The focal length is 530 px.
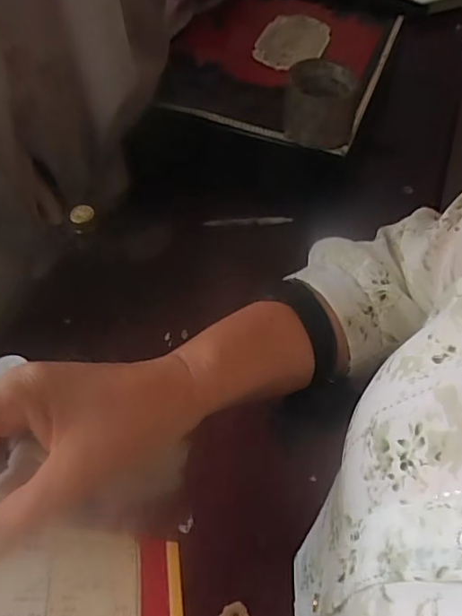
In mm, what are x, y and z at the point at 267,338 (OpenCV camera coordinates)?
(22, 18, 302)

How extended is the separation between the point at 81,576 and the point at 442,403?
19.2 cm

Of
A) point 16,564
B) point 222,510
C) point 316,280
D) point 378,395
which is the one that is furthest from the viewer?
point 222,510

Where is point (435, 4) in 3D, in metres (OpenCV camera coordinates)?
(0.418, -0.612, 1.097)

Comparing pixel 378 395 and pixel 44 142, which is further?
pixel 44 142

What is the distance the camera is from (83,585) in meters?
0.252

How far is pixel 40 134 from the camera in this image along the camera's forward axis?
58.8cm

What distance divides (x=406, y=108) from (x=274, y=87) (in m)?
0.420

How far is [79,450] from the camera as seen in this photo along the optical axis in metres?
0.238

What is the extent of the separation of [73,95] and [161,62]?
170mm

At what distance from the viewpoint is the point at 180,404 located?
26.9cm

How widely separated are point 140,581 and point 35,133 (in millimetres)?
471

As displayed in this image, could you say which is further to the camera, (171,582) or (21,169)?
(21,169)

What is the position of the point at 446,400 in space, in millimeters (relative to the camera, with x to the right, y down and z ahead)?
(99, 43, 232)

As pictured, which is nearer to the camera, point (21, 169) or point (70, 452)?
point (70, 452)

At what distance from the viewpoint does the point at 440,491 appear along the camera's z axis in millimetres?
219

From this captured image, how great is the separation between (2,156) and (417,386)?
1.545 ft

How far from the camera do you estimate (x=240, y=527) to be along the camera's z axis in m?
0.502

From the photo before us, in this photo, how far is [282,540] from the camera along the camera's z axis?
0.491 m

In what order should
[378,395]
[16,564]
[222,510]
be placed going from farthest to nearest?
[222,510], [378,395], [16,564]

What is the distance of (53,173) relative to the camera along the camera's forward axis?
0.625 meters

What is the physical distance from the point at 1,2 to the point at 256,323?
365 mm

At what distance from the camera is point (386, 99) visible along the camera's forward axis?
0.985 meters
